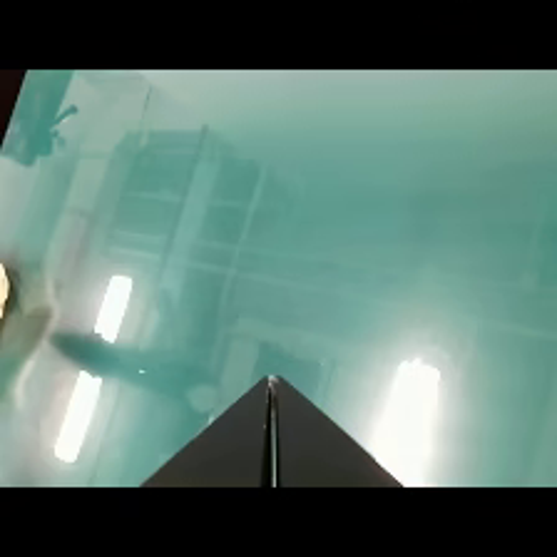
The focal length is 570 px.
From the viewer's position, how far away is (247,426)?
13.0 cm

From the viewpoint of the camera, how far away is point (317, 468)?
10.9 centimetres

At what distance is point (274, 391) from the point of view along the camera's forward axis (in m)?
0.15

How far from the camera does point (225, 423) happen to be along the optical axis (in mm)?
132

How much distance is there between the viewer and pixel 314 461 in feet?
0.36

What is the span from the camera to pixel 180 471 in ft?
0.36

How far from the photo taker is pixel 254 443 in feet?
0.41

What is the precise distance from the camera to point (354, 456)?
0.373 ft
